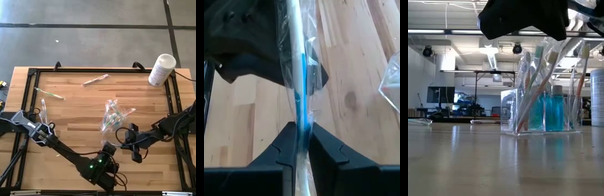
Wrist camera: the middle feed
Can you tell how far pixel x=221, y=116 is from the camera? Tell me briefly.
From the lens, pixel x=221, y=116 is about 30.0 cm away.
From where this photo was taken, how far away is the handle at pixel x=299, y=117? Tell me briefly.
Measured from the camera, the handle at pixel x=299, y=117 is 9.7 cm away.
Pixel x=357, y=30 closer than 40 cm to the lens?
yes
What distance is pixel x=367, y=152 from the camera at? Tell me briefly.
Pixel x=367, y=152 appears at a camera distance of 23.4 cm.
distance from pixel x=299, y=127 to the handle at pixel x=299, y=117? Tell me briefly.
Straight-line distance, pixel x=299, y=127 to the handle at pixel x=299, y=117: 0.5 cm.
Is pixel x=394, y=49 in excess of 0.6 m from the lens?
no
